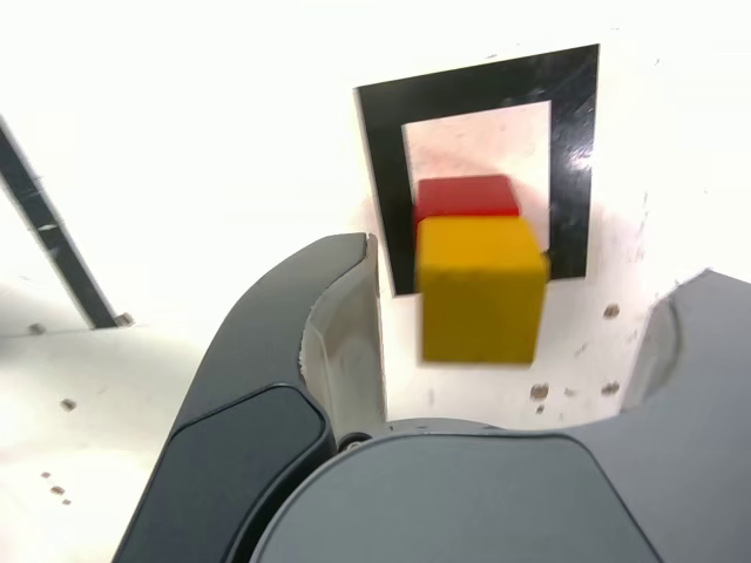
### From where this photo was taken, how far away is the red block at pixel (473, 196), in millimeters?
187mm

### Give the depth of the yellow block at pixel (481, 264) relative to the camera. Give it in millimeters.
146mm

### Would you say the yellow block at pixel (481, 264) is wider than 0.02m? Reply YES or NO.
YES

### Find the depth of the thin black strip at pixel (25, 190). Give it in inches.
9in

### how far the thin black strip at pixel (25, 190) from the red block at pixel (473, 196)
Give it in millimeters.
227mm

